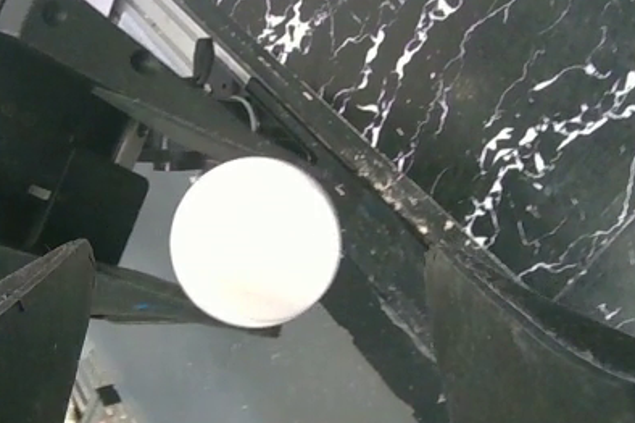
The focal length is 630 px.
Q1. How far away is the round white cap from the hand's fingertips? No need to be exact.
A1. 2 cm.

